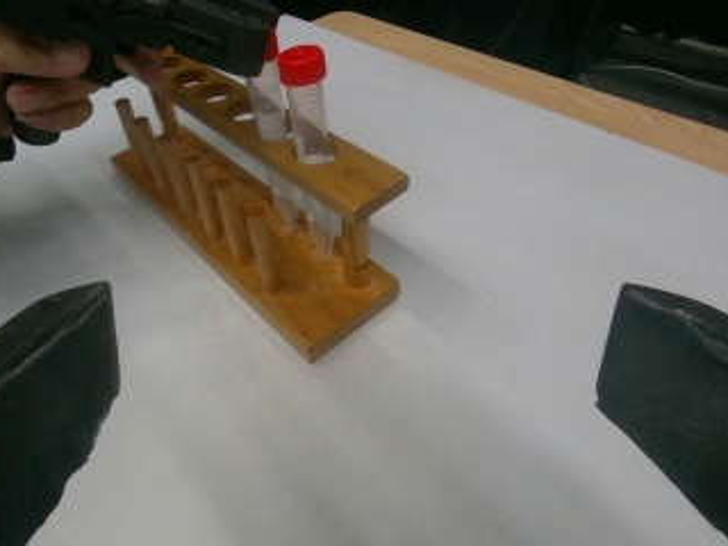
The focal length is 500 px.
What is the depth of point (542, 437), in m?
0.224
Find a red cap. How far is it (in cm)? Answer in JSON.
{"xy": [301, 62], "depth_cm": 21.0}
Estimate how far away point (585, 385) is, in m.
0.240
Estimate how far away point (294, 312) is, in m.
0.265
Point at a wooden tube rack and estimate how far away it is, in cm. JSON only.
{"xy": [315, 294], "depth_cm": 27.3}
